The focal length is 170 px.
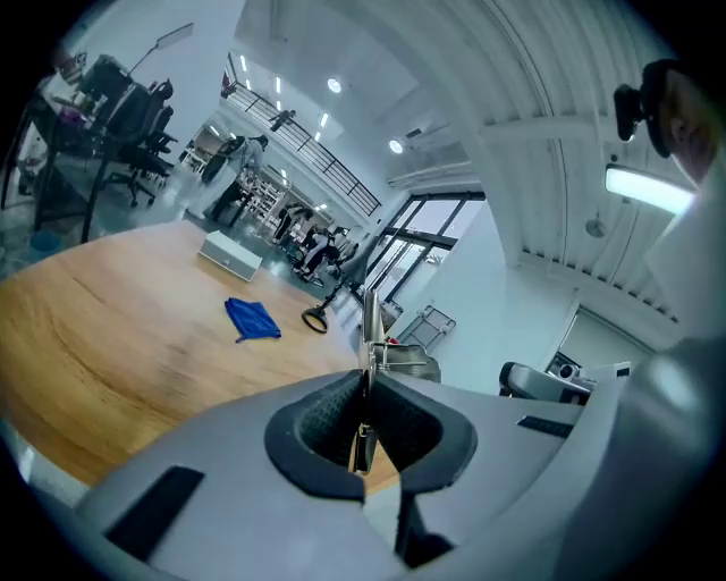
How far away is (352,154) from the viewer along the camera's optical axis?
4.96 m

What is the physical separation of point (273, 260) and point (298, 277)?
1.805 feet

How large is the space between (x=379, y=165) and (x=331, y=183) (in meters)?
1.86

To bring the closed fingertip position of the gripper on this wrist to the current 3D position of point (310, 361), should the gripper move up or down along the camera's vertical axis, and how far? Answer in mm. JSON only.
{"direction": "down", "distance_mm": 186}

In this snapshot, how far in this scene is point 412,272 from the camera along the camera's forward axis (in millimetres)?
4089

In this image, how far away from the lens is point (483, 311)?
7.212 ft

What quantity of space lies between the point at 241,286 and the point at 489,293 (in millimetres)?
2936

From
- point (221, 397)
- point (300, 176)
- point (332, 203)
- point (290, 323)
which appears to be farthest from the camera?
point (332, 203)

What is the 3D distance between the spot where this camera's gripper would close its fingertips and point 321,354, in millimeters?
545

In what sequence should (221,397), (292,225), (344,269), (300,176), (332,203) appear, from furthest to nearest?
1. (332,203)
2. (300,176)
3. (292,225)
4. (344,269)
5. (221,397)

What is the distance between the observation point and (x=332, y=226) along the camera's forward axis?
6.00 meters

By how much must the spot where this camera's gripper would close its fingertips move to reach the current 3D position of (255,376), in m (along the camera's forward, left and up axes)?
(0.212, 0.247, -0.146)

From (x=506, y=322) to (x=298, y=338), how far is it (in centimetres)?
257.3

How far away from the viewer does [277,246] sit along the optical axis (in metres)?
3.81

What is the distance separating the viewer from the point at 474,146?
1140 mm

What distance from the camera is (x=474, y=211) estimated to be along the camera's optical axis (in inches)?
140.20

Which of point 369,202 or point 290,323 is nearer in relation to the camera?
point 290,323

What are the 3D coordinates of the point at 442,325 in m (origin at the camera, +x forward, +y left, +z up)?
(2.540, -1.276, -0.603)

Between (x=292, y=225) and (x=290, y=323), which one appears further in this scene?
(x=292, y=225)

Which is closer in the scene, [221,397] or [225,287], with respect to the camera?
[221,397]

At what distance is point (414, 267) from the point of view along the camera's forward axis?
4.08 m

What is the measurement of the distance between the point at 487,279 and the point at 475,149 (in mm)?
1932

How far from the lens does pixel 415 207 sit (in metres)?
5.27

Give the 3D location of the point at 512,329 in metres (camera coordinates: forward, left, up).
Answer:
(1.807, -1.978, -0.563)

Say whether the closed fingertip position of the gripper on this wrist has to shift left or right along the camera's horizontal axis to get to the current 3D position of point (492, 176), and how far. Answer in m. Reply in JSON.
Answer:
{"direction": "right", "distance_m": 1.312}

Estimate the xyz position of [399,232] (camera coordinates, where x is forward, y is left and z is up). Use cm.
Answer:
(512.5, -115.7, 172.4)

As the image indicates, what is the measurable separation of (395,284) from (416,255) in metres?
0.93
